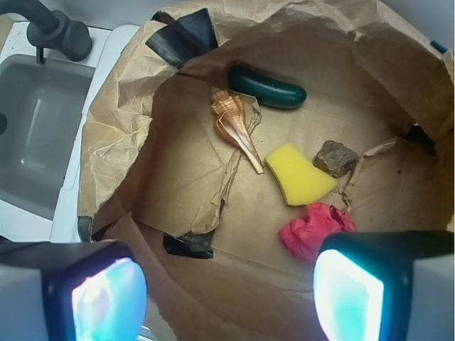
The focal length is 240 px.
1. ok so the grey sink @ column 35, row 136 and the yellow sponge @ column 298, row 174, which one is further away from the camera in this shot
The grey sink is the farther one.
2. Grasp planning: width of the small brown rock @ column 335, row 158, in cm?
roughly 3.2 cm
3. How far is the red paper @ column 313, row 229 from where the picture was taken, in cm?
The camera is 16.9 cm from the red paper @ column 313, row 229.
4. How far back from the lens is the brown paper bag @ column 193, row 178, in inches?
8.9 in.
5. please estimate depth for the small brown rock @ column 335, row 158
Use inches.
Estimated at 7.3 in.
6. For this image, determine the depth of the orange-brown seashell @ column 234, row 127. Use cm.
It's about 20.6 cm away.
